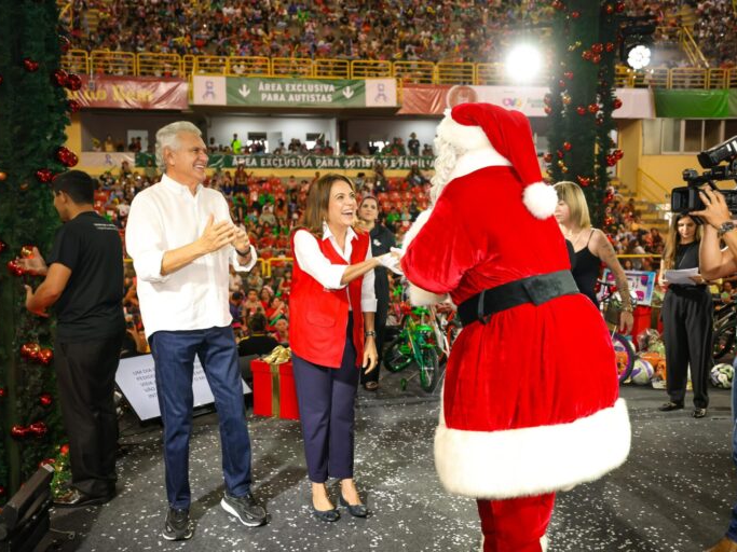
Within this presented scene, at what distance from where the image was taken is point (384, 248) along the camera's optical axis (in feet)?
19.3

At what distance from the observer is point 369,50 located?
2054 cm

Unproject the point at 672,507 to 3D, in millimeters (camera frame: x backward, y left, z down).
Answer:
(-3312, -1548, 1177)

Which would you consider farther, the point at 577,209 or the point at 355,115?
the point at 355,115

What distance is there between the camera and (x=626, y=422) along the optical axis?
206 centimetres

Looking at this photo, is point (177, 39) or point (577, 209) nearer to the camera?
point (577, 209)

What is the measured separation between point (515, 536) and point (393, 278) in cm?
828

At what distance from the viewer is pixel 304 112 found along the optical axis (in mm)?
21019

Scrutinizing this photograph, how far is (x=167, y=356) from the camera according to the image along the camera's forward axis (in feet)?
9.77

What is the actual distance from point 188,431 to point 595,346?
1954mm

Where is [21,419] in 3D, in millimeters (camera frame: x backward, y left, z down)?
(-3621, 1889, 784)

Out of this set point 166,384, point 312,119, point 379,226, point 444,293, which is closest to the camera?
point 444,293

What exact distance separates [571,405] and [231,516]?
6.75 ft

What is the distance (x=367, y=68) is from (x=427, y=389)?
1587 centimetres

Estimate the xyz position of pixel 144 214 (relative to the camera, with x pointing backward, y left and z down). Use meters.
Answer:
(-2.92, 0.99, -0.27)

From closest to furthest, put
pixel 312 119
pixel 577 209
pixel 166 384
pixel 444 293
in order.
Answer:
pixel 444 293 → pixel 166 384 → pixel 577 209 → pixel 312 119

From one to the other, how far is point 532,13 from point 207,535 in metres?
22.3

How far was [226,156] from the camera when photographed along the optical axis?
1745 cm

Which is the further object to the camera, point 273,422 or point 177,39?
point 177,39

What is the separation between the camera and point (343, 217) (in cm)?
316

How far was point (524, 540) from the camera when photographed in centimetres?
193

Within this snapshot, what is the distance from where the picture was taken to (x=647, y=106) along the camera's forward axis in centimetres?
1907

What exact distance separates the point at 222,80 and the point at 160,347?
1591 cm
